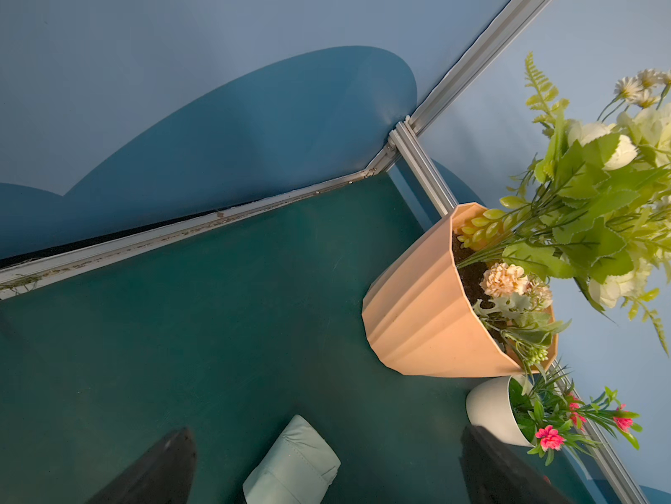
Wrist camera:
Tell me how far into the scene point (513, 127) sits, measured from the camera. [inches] Approximately 18.5 in.
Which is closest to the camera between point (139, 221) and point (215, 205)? Point (139, 221).
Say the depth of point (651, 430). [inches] Approximately 18.5 in.
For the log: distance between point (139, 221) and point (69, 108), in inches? Approximately 5.9 in.
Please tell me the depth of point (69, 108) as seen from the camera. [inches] Approximately 7.7 in.
